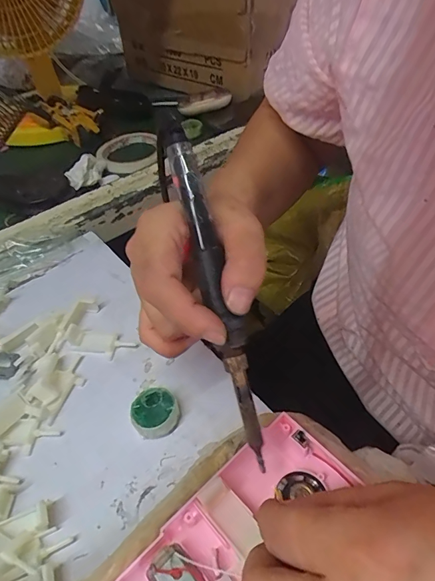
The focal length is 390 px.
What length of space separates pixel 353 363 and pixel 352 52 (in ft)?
0.839

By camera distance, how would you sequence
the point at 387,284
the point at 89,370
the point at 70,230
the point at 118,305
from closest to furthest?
the point at 387,284, the point at 89,370, the point at 118,305, the point at 70,230

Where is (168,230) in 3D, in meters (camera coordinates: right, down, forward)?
(-0.026, -0.032, 0.208)

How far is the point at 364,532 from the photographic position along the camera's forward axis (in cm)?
13.8

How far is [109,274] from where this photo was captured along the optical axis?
1.300ft

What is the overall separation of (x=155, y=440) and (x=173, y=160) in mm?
188

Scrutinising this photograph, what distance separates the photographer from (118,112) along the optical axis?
0.629 m

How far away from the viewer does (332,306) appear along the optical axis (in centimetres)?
39.5

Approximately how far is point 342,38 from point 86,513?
1.085 feet

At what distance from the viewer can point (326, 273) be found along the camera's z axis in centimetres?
40.6

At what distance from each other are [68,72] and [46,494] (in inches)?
26.81

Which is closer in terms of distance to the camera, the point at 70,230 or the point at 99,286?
the point at 99,286

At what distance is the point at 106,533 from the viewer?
241 millimetres

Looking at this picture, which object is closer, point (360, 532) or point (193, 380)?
point (360, 532)

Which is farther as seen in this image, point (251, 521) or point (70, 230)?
point (70, 230)

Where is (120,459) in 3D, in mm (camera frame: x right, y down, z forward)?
(-67, 117, 271)

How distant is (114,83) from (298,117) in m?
0.539

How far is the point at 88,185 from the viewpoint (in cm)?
48.8

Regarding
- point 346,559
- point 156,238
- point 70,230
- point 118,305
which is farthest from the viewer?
point 70,230

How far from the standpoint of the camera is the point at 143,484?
25.9 cm

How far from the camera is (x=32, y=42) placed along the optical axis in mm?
525

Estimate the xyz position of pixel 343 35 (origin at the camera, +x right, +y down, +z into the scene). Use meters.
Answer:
(0.074, -0.150, 0.231)
